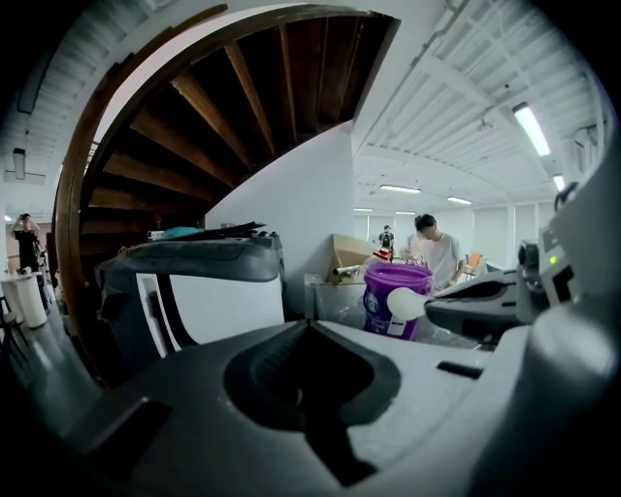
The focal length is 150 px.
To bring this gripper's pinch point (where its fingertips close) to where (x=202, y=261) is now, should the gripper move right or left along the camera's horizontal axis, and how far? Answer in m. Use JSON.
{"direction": "left", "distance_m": 0.260}

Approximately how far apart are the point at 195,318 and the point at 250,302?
0.474 feet

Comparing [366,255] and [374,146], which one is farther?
[374,146]

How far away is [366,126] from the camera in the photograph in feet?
4.394

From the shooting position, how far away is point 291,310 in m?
1.655

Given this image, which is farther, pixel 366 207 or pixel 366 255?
pixel 366 207

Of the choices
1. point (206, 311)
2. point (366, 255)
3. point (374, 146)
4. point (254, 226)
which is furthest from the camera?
point (374, 146)

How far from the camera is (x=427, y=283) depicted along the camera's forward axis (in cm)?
24.3

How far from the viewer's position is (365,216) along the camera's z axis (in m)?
5.526

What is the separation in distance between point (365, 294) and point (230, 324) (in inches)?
13.86

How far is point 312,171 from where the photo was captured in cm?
148.2

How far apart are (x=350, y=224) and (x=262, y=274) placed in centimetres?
142.3

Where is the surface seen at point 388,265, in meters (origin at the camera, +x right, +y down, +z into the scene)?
(0.237, 0.049, 0.401)

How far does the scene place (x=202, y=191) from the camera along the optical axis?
3.879ft

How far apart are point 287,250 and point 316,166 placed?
98.4 centimetres

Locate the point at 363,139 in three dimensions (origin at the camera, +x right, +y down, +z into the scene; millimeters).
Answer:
(719, -1446, 1594)

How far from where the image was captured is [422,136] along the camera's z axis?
1.539m

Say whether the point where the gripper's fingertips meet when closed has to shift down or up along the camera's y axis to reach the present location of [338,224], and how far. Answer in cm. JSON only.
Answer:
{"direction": "up", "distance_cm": 32.6}

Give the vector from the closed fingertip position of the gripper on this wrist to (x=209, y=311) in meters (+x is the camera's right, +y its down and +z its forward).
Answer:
(-0.244, 0.094, 0.184)

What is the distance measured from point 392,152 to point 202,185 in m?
2.828

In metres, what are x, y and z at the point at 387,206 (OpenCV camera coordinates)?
(2.802, -1.524, 4.722)

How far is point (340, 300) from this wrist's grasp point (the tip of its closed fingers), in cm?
44.7

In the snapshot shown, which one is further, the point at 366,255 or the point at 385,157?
the point at 385,157

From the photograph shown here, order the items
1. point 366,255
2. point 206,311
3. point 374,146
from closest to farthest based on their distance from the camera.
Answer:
point 206,311
point 366,255
point 374,146

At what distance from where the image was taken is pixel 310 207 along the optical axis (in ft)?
5.054

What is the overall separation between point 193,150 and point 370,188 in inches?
164.59

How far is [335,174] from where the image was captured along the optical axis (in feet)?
4.986
